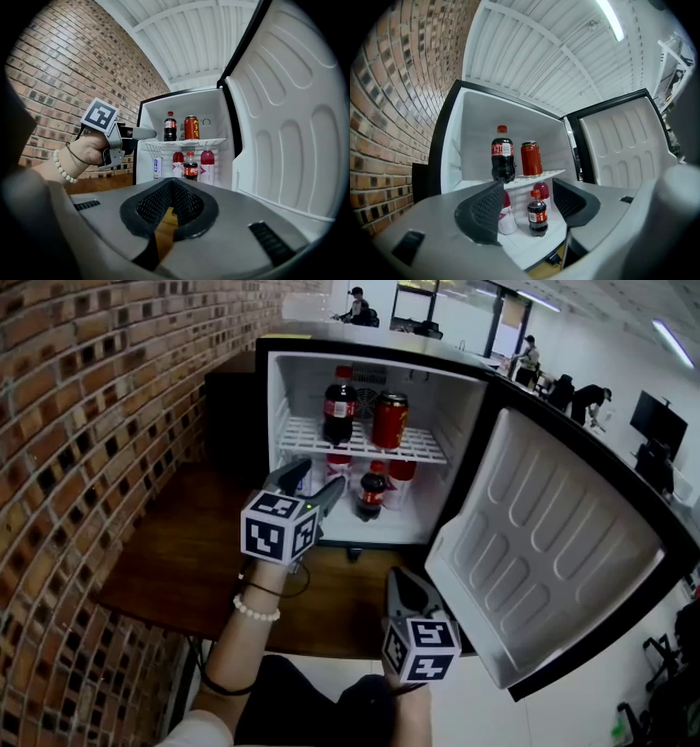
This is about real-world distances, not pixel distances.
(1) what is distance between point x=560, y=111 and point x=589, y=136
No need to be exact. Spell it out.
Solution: three thousand one hundred seventy-three millimetres
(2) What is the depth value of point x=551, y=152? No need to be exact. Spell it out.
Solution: three hundred seventy-five millimetres
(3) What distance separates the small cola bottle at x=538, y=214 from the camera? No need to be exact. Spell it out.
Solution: one hundred ninety-six millimetres
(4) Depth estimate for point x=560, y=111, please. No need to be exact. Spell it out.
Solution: three thousand twenty-one millimetres
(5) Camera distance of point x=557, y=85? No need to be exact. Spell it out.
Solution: one thousand eight hundred seventy-one millimetres
